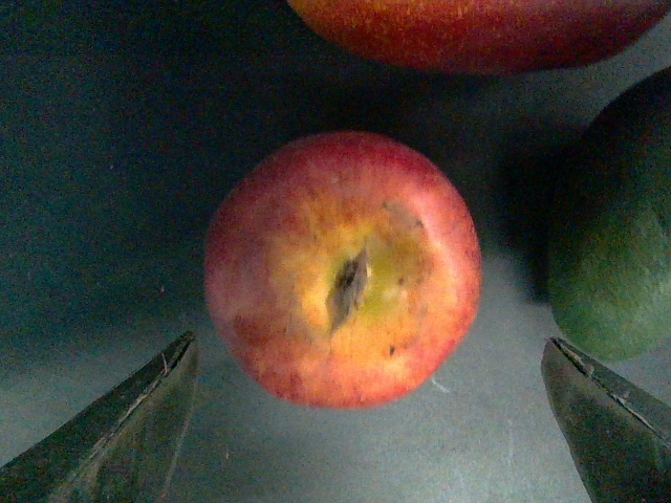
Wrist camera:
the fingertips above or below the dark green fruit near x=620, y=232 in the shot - Below.
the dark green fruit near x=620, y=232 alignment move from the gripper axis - 63 mm to the right, then 24 mm up.
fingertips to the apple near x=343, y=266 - 6 mm to the left, then 27 mm up, then 6 mm back.
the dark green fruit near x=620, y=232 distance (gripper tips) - 69 mm.
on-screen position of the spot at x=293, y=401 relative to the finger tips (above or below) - Below.
